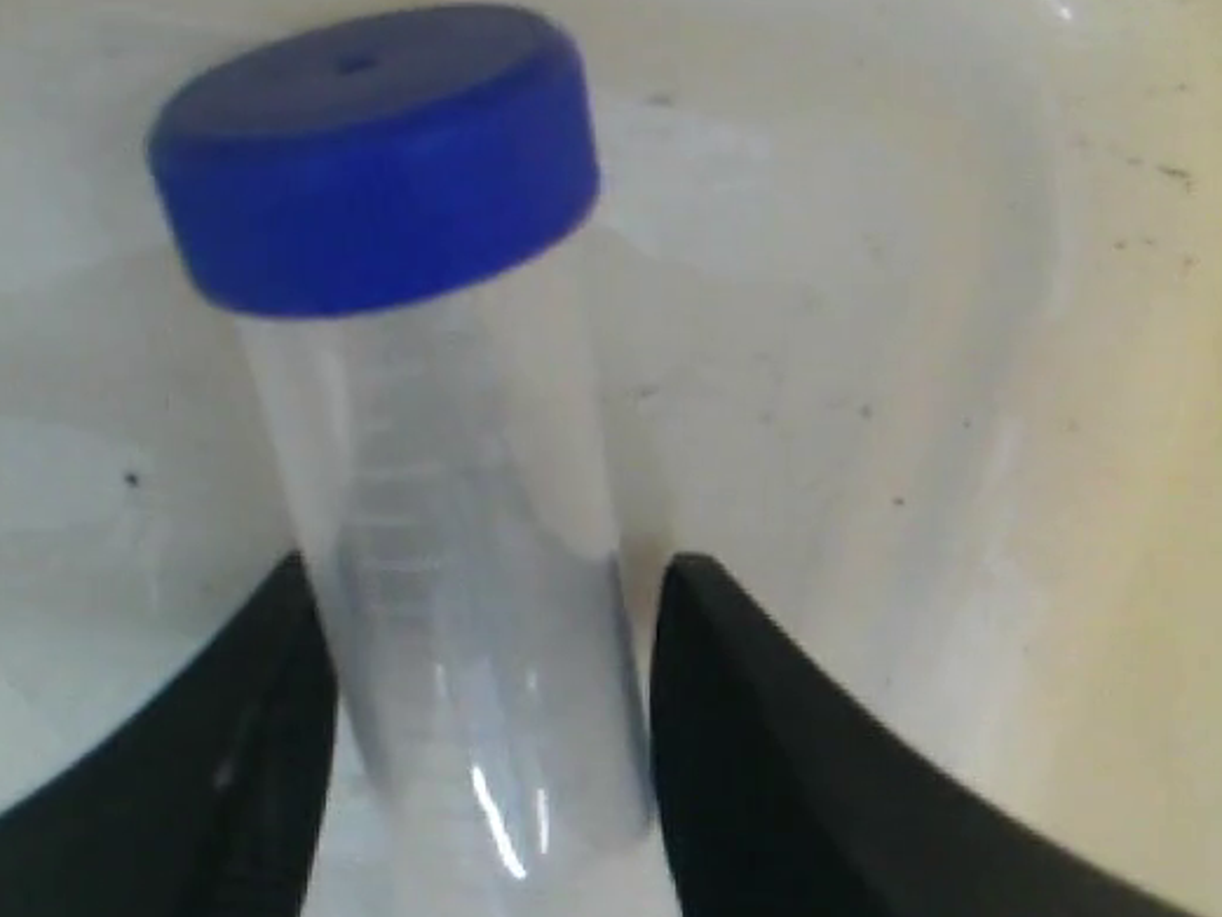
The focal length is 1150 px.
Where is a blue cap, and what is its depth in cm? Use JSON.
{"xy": [376, 158], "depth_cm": 7.8}
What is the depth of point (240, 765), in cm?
8.0
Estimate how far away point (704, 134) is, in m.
0.11
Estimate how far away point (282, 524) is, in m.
0.12
